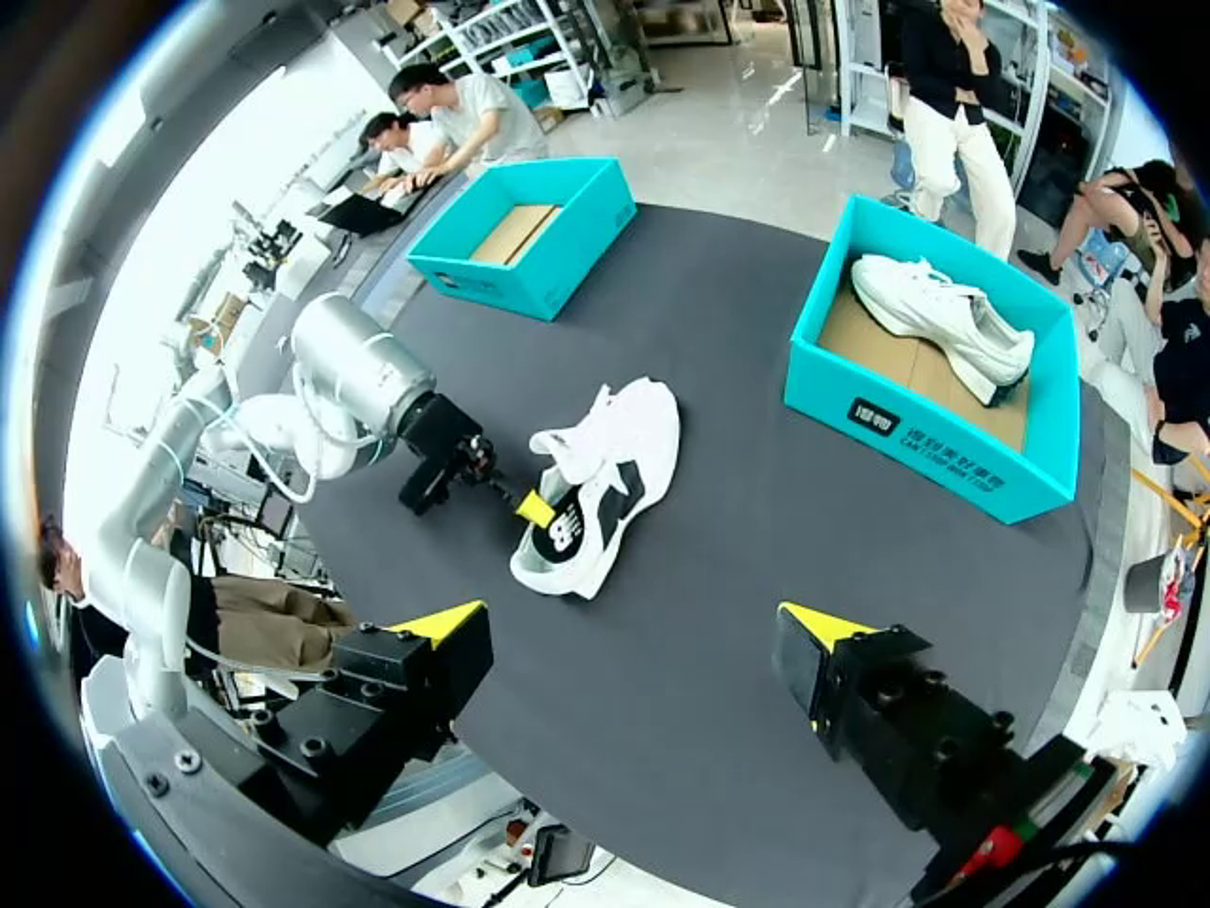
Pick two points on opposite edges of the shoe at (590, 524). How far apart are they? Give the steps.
True span ≈ 23.6 cm
Edge pixels: (579, 594), (613, 396)
Span in the image = √((613 - 579)² + (594 - 396)²) = 201 px
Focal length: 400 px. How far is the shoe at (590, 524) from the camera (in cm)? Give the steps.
Distance = focal length · true span / span in the image = 400 · 23.6 / 201 = 47.0 cm
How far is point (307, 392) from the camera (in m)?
0.342
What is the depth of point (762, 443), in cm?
47.3
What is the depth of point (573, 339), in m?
0.605
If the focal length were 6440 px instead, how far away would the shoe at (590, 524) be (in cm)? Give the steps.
Distance = focal length · true span / span in the image = 6440 · 23.6 / 201 = 756.1 cm
